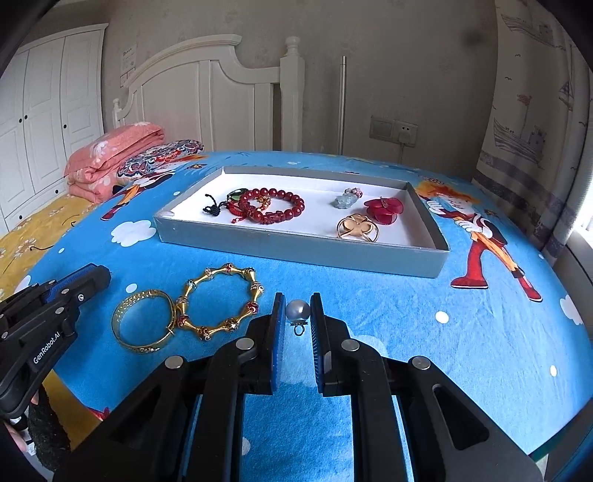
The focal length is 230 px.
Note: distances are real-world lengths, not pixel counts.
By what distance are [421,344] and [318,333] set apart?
101 mm

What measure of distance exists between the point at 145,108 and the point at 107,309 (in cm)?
146.9

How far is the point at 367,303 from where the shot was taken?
0.166 meters

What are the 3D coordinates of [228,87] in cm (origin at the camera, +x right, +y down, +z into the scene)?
(-30.3, -68.2, 78.4)

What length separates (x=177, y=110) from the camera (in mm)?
932

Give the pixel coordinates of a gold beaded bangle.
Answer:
[221, 306]

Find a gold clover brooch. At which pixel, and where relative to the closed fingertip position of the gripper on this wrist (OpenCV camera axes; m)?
[357,228], offset (0.058, -0.053, 0.094)

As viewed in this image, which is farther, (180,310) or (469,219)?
(469,219)

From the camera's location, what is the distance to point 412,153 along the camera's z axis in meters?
0.721

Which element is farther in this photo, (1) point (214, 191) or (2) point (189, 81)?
(2) point (189, 81)

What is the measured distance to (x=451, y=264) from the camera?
0.660 feet

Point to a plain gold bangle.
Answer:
[143, 321]

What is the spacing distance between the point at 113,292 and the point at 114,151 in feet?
3.455

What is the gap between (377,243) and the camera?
0.175 meters

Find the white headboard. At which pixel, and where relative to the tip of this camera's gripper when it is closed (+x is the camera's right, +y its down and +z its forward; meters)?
(204, 85), offset (-0.438, -0.779, 0.681)

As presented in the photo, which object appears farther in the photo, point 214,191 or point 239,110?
point 239,110

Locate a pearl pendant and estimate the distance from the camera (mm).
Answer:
(297, 310), 109 mm

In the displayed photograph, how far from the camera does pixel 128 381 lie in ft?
0.327

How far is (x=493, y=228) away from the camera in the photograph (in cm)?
26.9

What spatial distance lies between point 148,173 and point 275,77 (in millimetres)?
603

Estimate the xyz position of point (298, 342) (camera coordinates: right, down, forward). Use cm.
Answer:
(0.0, 6.3, 13.9)

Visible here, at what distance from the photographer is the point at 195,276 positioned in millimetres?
186

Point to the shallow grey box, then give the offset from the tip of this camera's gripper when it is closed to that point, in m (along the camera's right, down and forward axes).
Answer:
(297, 247), offset (-0.002, -0.035, 0.062)
